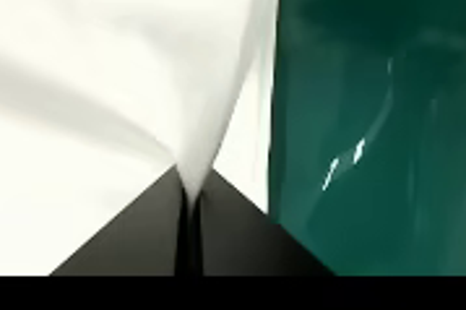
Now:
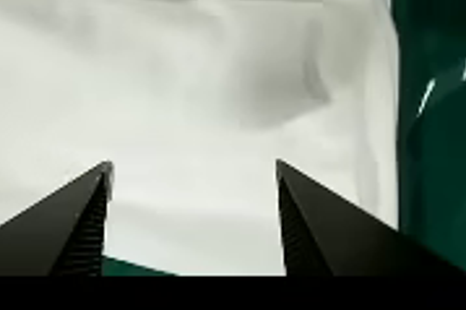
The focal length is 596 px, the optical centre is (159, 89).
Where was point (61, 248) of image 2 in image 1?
on the gripper
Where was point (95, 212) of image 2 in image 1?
on the gripper
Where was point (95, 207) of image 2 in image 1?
on the gripper
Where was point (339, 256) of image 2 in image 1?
on the gripper
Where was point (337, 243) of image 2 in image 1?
on the gripper
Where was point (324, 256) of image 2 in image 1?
on the gripper
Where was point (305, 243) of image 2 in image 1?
on the gripper
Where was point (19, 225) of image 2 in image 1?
on the gripper
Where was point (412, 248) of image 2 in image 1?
on the gripper
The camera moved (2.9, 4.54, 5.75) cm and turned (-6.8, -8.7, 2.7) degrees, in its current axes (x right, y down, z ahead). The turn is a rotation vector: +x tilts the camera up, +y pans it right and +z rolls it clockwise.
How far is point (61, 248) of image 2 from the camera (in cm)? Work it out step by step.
In image 1: it moves with the camera, so can't triangulate
Depth by eye ≈ 12.3 cm
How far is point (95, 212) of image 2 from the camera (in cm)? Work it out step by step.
In image 1: it moves with the camera, so can't triangulate
Depth by eye ≈ 14.8 cm
